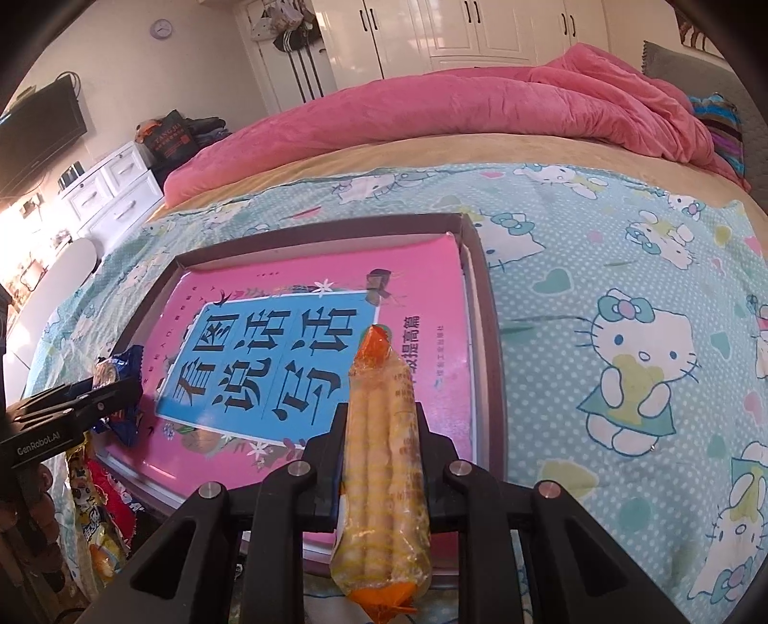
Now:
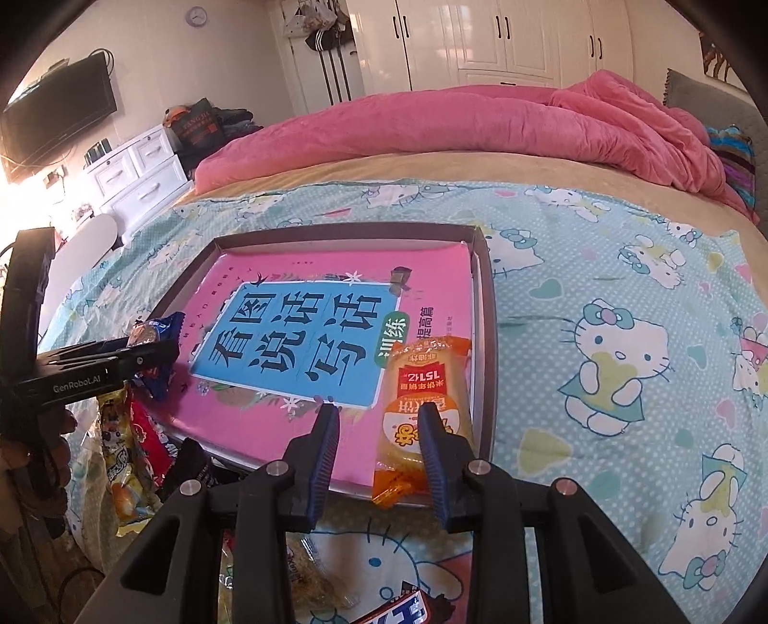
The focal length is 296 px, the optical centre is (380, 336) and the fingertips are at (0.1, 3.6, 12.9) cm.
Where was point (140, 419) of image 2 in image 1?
[99, 480]
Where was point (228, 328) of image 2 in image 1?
[191, 359]
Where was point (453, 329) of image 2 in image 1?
[445, 341]
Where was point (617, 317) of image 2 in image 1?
[636, 309]
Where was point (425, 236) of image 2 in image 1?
[404, 230]
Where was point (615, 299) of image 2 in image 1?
[631, 287]
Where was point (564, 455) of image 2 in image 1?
[588, 487]
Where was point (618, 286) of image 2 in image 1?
[631, 272]
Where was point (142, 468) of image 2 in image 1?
[114, 528]
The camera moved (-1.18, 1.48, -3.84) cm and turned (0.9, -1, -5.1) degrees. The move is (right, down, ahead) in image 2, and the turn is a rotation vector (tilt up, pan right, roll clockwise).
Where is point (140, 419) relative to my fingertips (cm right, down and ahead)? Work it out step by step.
In image 1: (99, 480)
Lens distortion: too large to triangulate
Estimated depth ≈ 12.5 cm
Right of the camera ≈ -14.1 cm
Down from the camera ≈ 4.9 cm
From the fingertips = (right, down, depth) − fingertips = (-14.1, 4.9, 12.5) − (0.1, 3.6, 12.9) = (-14.2, 1.3, -0.4) cm
Between the fingers? no
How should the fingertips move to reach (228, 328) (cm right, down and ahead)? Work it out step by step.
In image 1: (191, 359)
Lens distortion: too large to triangulate
Estimated depth ≈ 24.2 cm
Right of the camera ≈ -13.8 cm
Down from the camera ≈ -0.7 cm
From the fingertips = (right, down, depth) − fingertips = (-13.8, -0.7, 24.2) − (0.1, 3.6, 12.9) = (-13.9, -4.3, 11.3) cm
Between the fingers? no
